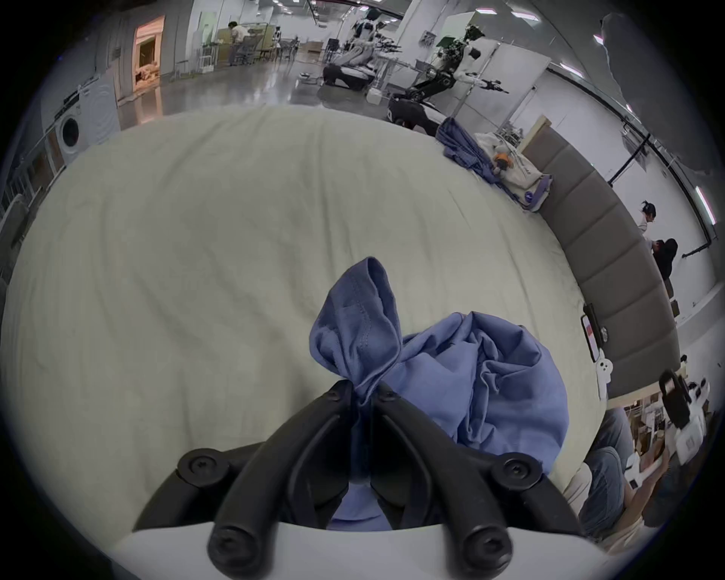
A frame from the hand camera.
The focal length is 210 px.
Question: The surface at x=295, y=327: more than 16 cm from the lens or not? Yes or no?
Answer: yes

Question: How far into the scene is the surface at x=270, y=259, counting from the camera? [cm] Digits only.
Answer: 22.5

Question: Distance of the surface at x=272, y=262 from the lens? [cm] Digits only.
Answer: 22.5

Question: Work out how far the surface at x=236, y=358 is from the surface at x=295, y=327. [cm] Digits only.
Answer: 6.6

